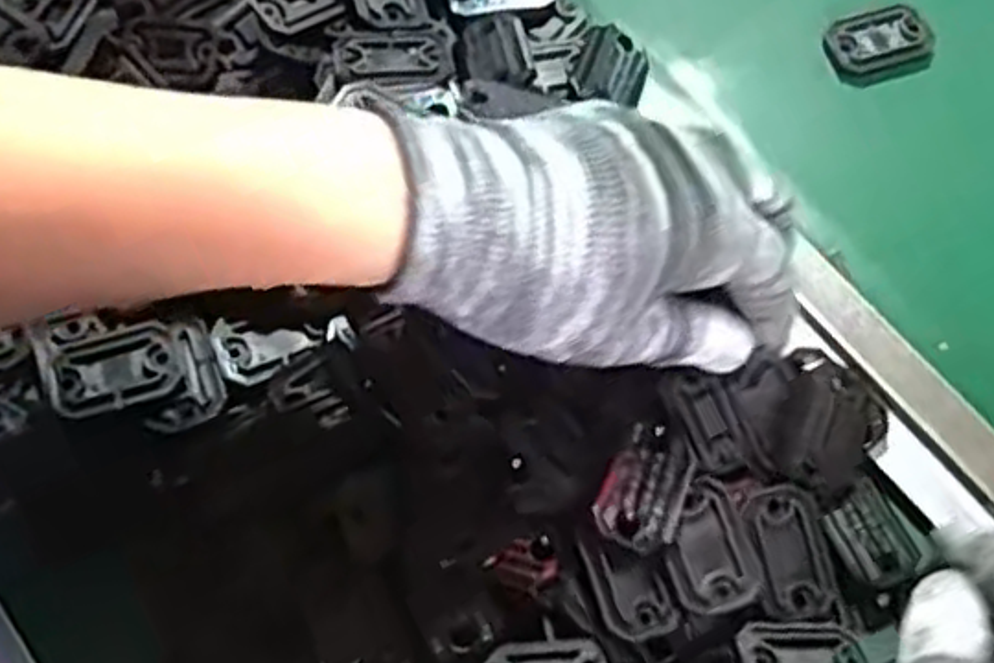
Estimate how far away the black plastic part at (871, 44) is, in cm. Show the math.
Opposite edges: (828, 60), (932, 30)
True span ≈ 4.3 cm
Apparent span = √((932 − 828)² + (60 − 30)²) = 108 px
Focal length ≈ 1150 px
Distance from the camera = focal length × true span ÷ apparent span = 1150 × 4.3 ÷ 108 = 45.8 cm
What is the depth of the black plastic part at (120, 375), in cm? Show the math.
Opposite edges: (44, 385), (181, 351)
True span ≈ 4.6 cm
Apparent span = √((181 − 44)² + (385 − 351)²) = 141 px
Distance from the camera = focal length × true span ÷ apparent span = 1150 × 4.6 ÷ 141 = 37.5 cm
